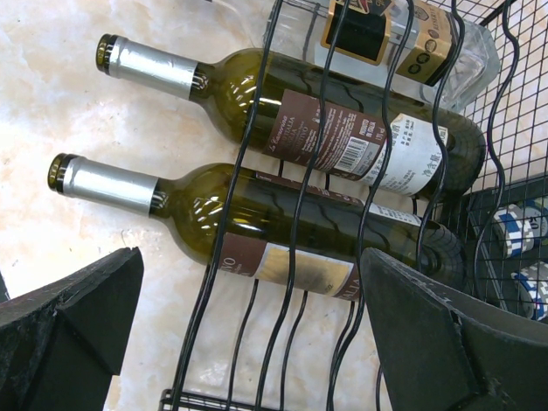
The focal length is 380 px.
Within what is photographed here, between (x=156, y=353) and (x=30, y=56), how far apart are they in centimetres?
26.6

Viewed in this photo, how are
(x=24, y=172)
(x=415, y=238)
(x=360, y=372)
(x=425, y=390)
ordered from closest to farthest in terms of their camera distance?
(x=425, y=390) → (x=415, y=238) → (x=24, y=172) → (x=360, y=372)

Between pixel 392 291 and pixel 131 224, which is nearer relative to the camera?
pixel 392 291

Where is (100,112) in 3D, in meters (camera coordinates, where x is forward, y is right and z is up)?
(0.311, -0.146, 0.078)

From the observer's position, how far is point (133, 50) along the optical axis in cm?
25.8

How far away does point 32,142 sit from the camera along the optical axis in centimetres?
29.6

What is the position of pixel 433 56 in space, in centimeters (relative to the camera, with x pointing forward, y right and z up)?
(29.6, 12.3, 11.5)

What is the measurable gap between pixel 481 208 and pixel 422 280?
23.7 cm

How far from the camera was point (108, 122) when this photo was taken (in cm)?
31.1

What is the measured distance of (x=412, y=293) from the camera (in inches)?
3.99

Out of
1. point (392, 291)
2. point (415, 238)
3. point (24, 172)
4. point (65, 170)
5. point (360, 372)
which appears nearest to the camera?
point (392, 291)

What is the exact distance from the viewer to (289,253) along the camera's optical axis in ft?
0.795

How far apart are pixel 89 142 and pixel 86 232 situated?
7.4 centimetres

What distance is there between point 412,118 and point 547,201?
0.143m

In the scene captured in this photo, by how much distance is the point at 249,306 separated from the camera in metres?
0.304

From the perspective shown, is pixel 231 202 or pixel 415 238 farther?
pixel 415 238

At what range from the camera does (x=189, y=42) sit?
1.106 feet

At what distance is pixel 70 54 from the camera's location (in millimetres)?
313

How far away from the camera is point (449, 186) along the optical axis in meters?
0.296

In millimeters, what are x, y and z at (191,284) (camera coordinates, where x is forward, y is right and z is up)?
(303, -67, -64)

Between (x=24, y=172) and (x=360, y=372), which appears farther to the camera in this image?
(x=360, y=372)

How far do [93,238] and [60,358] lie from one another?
0.744 ft

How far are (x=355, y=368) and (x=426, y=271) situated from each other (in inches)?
4.30
